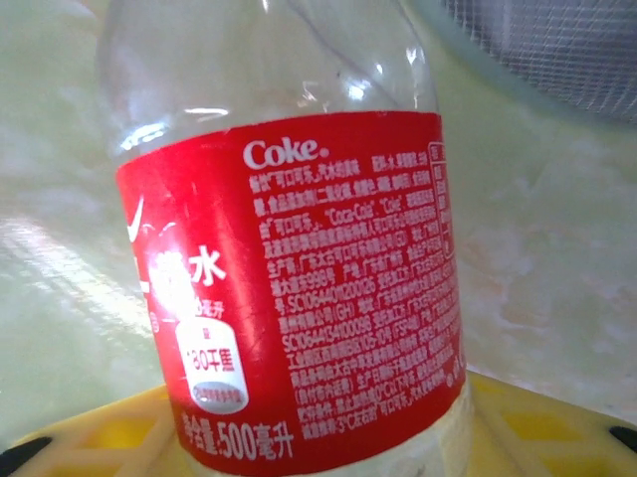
Input: At what distance from the camera does the surface at (465,111) appear, in mm? Number only.
Output: 138
Input: How far does the surface at (79,113) lie from the point of view of this shot, in mm? Number only.
Output: 133
Input: Which has the larger distance to the camera, the surface at (61,290) or the surface at (420,302)?
Output: surface at (61,290)
Input: Relative to the camera, is the surface at (580,350) farther off than the surface at (398,28)?
Output: Yep
Input: In this picture, how far from the camera is the surface at (418,43), in mm? Number only.
Output: 133
